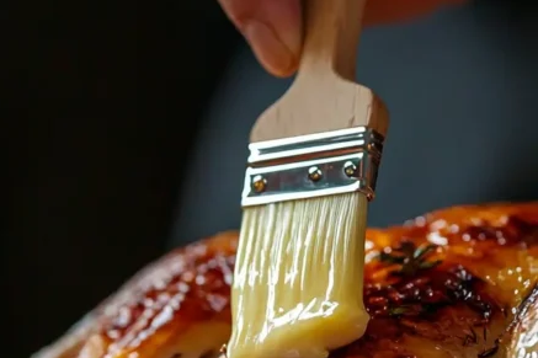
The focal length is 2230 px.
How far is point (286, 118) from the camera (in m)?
0.526
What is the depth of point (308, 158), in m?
0.516
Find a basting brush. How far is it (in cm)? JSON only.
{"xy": [314, 134], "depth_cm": 51.9}
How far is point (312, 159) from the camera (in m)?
0.516
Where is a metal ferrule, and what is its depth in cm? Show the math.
Pixel: (313, 166)
Opposite edges: (246, 179), (381, 153)
Span in pixels = sqrt((381 - 246)^2 + (179 - 153)^2) = 137 px
Physical span: about 3.2 cm
Distance = focal length * physical span / span in pixels = 2230 * 3.2 / 137 = 52.1 cm
